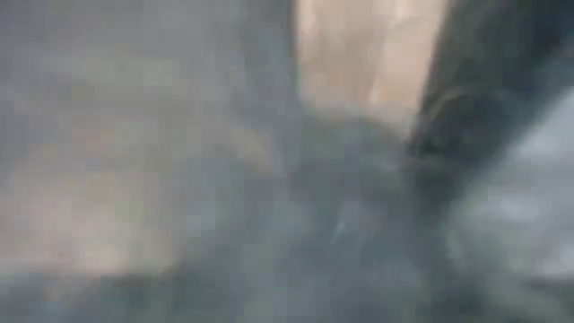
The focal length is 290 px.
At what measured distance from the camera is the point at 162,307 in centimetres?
3.5
